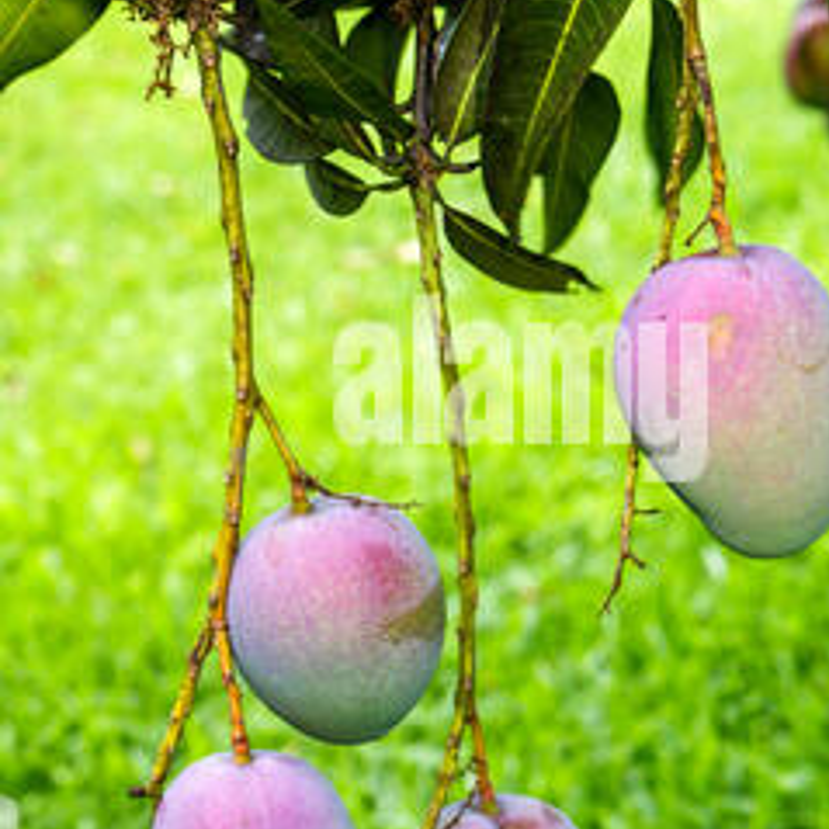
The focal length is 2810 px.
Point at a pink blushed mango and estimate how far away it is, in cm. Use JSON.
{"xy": [744, 397], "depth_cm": 97.9}
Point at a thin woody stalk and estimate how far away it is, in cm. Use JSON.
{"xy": [688, 112], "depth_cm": 99.6}
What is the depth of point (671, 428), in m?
0.99
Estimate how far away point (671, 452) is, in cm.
99.5
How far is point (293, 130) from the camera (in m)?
1.11
